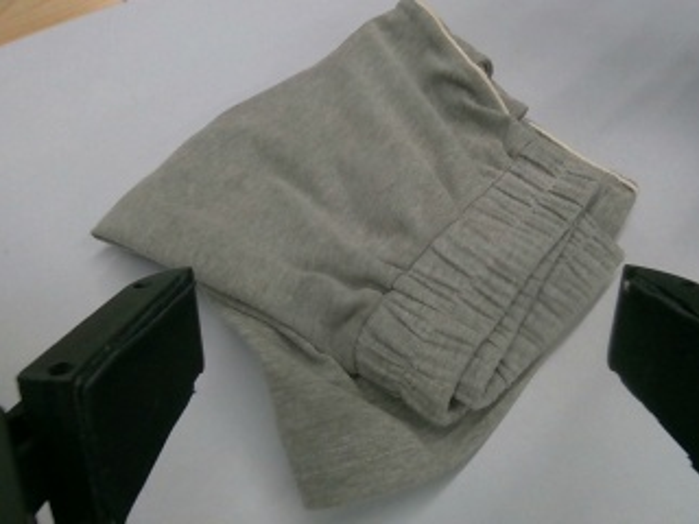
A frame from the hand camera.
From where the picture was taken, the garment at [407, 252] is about 20.9 cm away.
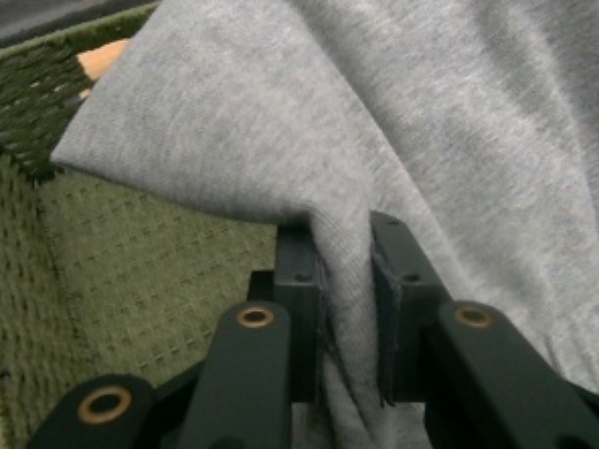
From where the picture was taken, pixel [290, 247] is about 8.7 cm away.
